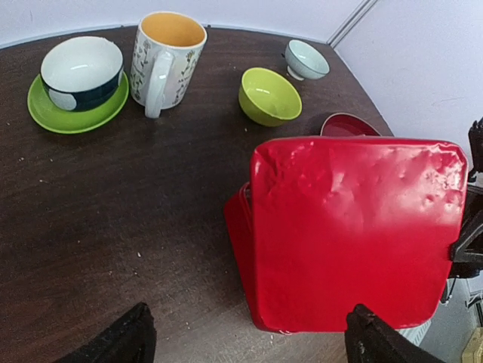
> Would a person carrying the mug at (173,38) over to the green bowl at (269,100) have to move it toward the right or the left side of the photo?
right
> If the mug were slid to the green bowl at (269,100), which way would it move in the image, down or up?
down
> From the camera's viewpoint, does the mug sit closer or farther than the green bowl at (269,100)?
closer
